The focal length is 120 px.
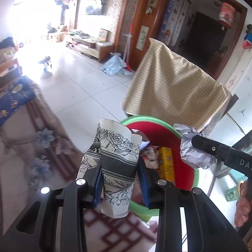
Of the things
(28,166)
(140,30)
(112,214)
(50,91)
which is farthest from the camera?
(140,30)

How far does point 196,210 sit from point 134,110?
58.7cm

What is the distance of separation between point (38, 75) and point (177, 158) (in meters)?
2.45

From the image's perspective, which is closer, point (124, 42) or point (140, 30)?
point (140, 30)

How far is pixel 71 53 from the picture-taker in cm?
239.0

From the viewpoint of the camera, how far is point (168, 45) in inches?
82.48

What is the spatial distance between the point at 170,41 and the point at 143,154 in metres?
2.79

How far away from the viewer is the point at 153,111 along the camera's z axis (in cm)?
56.3

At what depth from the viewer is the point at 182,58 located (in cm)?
39.2

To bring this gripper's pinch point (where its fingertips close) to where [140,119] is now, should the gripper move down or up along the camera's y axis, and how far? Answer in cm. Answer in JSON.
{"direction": "up", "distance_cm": 5.8}

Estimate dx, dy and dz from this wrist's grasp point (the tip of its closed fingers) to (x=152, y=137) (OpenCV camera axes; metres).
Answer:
(0.086, -0.005, 0.228)

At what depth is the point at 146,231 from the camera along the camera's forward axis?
0.18m

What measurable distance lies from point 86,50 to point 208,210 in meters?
2.94

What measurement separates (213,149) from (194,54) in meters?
3.60

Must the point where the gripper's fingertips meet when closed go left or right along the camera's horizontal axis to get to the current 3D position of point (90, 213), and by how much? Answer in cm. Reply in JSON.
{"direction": "left", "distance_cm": 6.8}

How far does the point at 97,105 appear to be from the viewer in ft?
4.65

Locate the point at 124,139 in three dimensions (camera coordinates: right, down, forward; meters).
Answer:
(-0.001, 0.012, 0.105)

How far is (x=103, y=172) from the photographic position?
93 millimetres

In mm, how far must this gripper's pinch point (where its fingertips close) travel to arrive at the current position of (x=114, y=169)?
37

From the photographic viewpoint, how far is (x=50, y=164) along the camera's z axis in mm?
236

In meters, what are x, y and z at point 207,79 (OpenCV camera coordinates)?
(0.319, -0.182, 0.358)

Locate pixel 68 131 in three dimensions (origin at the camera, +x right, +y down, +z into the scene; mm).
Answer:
(-587, 49, 1117)

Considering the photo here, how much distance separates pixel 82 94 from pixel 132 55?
123.1 cm

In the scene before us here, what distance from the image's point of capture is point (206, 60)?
2.31m

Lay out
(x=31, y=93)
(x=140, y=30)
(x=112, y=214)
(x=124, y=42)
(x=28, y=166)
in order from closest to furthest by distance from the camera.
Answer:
1. (x=112, y=214)
2. (x=28, y=166)
3. (x=31, y=93)
4. (x=140, y=30)
5. (x=124, y=42)

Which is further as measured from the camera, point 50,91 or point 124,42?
point 124,42
